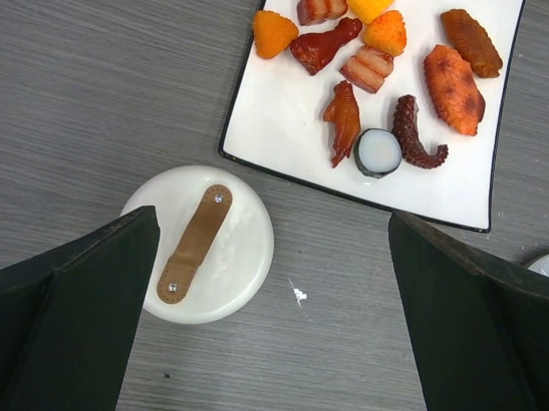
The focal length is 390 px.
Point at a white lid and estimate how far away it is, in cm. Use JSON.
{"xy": [232, 273], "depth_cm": 26.1}
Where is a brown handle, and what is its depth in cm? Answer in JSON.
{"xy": [199, 236], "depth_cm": 24.2}
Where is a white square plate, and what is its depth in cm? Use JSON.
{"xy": [276, 134], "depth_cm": 28.5}
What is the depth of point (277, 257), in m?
0.291
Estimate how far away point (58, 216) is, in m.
0.267
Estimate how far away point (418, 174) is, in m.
0.304
